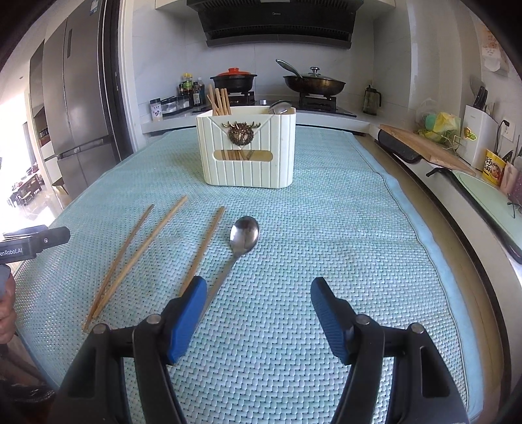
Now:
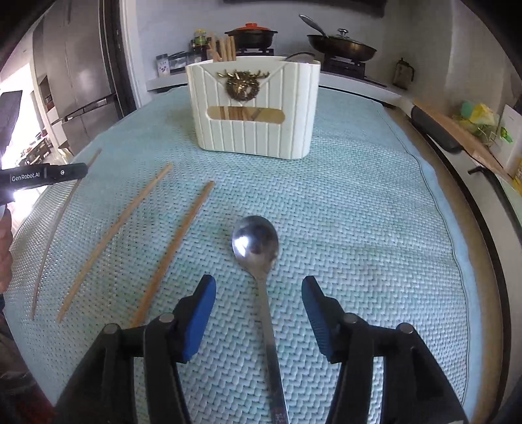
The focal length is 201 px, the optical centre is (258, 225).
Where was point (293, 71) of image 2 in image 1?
[277, 121]
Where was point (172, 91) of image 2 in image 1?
[166, 134]
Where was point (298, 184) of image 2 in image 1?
[287, 204]
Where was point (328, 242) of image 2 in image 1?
[313, 239]
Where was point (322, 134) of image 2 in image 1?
[302, 167]
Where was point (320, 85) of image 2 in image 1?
[297, 125]
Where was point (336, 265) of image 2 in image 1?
[320, 252]
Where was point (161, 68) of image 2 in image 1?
[155, 113]
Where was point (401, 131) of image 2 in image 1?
[369, 154]
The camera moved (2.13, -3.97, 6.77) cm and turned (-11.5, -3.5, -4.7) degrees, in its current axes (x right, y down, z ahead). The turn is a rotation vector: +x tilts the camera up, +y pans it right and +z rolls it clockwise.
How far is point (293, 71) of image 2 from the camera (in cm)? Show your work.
In image 1: (277, 121)
Lens distortion: too large to triangulate
Estimated depth ≈ 15.5 cm
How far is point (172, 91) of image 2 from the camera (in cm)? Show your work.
In image 1: (166, 134)
Lens distortion: too large to triangulate
Estimated depth ≈ 58.3 cm
